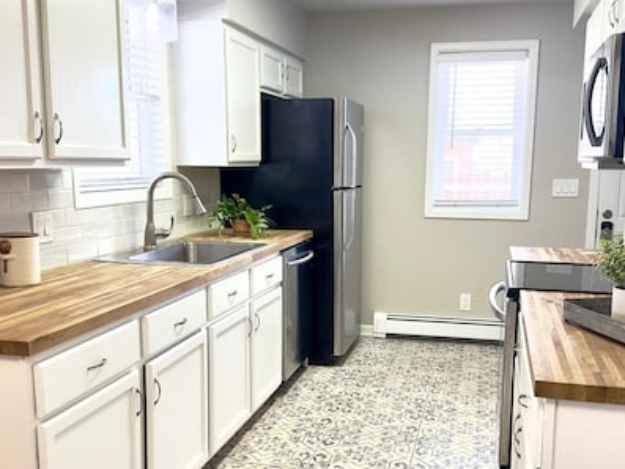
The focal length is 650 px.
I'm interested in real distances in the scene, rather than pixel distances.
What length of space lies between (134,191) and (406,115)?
7.61ft

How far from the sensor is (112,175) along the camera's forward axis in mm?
3040

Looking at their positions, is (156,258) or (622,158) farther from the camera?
(156,258)

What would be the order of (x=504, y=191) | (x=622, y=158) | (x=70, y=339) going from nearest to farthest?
1. (x=70, y=339)
2. (x=622, y=158)
3. (x=504, y=191)

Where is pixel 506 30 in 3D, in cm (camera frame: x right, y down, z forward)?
(133, -140, 455)

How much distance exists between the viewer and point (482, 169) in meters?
4.69

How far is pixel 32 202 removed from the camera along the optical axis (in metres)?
2.48

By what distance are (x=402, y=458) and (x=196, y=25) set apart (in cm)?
241

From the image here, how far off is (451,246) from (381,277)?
22.2 inches

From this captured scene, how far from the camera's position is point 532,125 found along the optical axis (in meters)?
4.53

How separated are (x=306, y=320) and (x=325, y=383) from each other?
407 mm

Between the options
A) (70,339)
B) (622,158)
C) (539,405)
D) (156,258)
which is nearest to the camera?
(539,405)

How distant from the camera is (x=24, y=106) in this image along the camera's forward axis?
2.00 metres

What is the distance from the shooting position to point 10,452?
1.63m

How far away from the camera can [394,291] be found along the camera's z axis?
4.90 meters

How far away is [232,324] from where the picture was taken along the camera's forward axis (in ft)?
9.49

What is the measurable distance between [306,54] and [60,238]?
9.15 feet

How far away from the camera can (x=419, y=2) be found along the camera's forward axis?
178 inches

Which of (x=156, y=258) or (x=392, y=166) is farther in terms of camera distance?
(x=392, y=166)

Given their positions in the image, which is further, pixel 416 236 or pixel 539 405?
pixel 416 236

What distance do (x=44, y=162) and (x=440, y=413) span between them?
7.58 feet

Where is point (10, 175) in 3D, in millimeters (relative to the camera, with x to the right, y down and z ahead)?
(-1069, -206, 2356)

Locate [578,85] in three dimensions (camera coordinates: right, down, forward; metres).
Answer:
(1.80, -1.00, 4.43)
